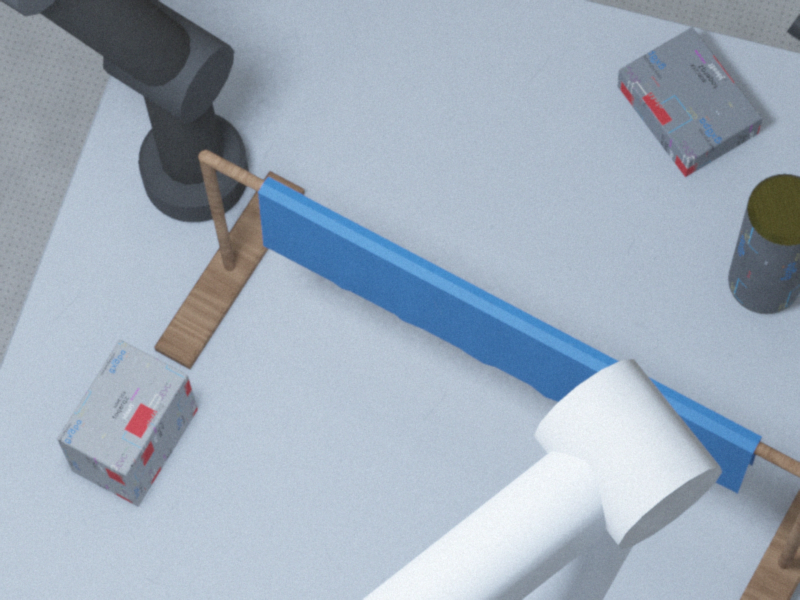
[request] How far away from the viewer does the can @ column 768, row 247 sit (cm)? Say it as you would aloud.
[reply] one hundred sixty-five centimetres
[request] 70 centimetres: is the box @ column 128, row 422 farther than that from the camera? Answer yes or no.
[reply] yes
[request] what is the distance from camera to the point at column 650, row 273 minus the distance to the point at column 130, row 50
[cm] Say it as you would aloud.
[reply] twenty-five centimetres
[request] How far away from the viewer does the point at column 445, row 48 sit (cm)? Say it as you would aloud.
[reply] one hundred eighty-five centimetres
